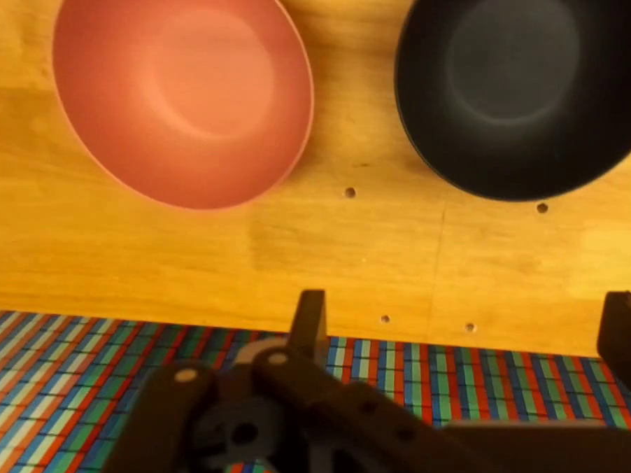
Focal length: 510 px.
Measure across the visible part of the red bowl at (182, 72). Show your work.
Actual size ≈ 16.9 cm
Edge pixels: (61, 104), (313, 104)
Apparent size = 313 - 61 = 252 px
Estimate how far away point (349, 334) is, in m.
0.504
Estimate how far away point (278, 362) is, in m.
0.113
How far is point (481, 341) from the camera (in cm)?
50.1
